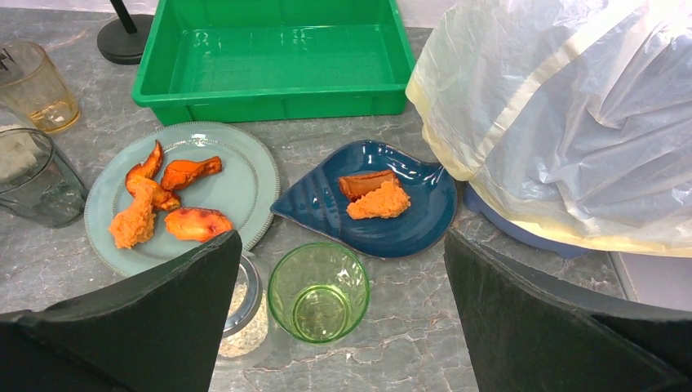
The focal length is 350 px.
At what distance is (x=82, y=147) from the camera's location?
46.6 centimetres

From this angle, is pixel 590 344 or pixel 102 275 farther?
pixel 102 275

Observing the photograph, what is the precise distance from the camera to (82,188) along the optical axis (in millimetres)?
402

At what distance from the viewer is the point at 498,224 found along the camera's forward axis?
40.1 centimetres

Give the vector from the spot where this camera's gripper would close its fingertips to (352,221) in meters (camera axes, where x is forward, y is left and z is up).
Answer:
(0.259, -0.011, -0.012)

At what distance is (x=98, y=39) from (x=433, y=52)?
54.1 centimetres

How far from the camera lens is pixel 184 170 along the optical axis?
412 mm

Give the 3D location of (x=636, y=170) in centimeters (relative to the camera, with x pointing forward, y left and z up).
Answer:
(23.4, -19.6, 1.8)

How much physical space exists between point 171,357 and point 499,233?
15.86 inches

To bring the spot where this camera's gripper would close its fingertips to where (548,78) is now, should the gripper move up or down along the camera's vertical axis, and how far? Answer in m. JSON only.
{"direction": "up", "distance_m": 0.093}

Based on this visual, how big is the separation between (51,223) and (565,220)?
1.725 ft

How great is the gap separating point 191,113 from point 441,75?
0.322 m

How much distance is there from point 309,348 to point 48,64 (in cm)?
45.8

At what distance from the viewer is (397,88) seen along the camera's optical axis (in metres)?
0.458

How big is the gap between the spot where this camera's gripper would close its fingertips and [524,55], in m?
0.173

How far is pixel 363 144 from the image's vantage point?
0.437m

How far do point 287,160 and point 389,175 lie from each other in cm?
13.8

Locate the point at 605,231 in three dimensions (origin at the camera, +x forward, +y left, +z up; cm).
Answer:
(29.5, -22.1, -3.0)

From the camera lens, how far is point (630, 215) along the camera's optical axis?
269mm

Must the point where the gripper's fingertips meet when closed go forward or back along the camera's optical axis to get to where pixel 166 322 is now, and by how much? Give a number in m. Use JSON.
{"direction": "back", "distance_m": 0.061}

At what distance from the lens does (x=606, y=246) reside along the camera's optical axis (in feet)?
0.998

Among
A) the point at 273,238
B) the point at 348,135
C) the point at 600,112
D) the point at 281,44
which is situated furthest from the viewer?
the point at 281,44

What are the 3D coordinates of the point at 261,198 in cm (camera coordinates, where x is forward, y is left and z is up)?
(41.6, 9.7, -0.2)

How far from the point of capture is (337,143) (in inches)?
19.10

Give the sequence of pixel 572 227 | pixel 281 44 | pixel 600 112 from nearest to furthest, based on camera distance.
pixel 600 112 → pixel 572 227 → pixel 281 44

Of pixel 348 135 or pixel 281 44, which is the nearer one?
pixel 348 135

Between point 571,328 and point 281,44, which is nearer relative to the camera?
point 571,328
